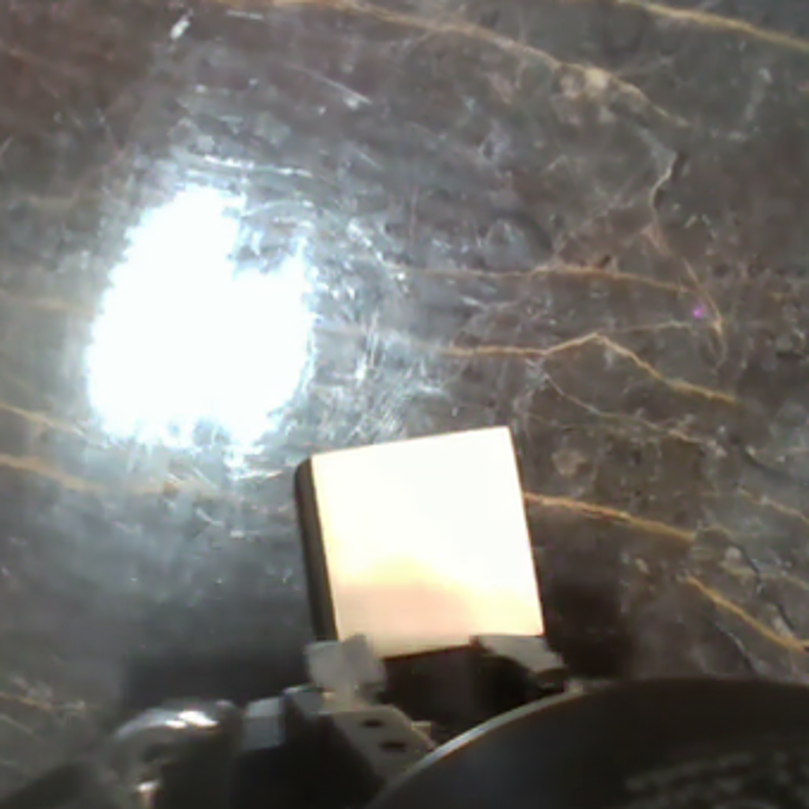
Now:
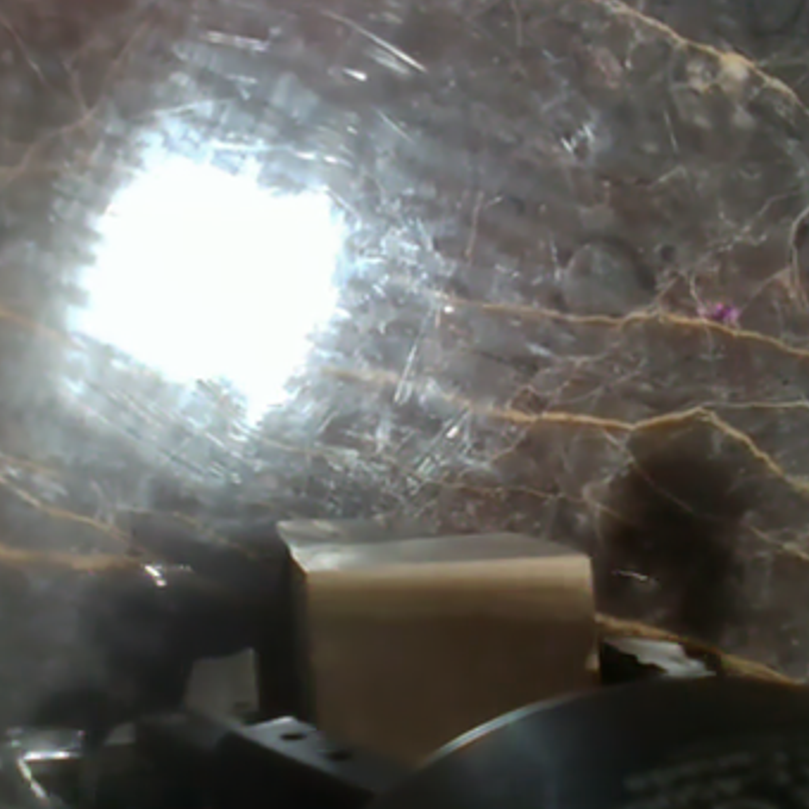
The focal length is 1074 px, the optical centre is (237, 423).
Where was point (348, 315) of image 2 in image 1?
[326, 287]
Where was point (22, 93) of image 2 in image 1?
[70, 144]
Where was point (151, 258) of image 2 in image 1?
[175, 256]
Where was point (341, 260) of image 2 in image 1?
[318, 246]
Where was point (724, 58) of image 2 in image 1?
[589, 72]
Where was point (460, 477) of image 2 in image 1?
[420, 400]
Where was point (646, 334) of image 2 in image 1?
[549, 282]
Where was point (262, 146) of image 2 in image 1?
[252, 167]
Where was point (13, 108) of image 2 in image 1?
[63, 154]
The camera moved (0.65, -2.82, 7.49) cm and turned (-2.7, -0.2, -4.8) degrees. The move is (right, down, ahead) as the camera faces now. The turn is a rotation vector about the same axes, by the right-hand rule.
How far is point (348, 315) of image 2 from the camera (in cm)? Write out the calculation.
Match in image 1: (326, 287)
Lens distortion: small
Corrected for the turn = (326, 287) rotated by (2.7, 0.2, 4.8) degrees = (344, 243)
Parallax in y = 243 - 315 = -72 px
Pixels from centre = 243 - 423 = -180 px
Depth = (focal length * move down - pixels from centre * move ahead) / parallax = (1074 * (-2.82) - (-180) * 7.49) / (-72) = (-3028.68 - (-1348.2)) / (-72) = -1680.48 / (-72) = 23.3 cm
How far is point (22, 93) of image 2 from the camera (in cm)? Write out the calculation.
Match in image 1: (70, 144)
Lens distortion: small
Corrected for the turn = (70, 144) rotated by (2.7, 0.2, 4.8) degrees = (98, 76)
Parallax in x = 98 - 22 = 76 px
Pixels from centre = 98 - 237 = -139 px
Depth = (focal length * move right - pixels from centre * move ahead) / parallax = (1074 * 0.65 - (-139) * 7.49) / 76 = (698.1 - (-1041.11)) / 76 = 1739.21 / 76 = 22.9 cm
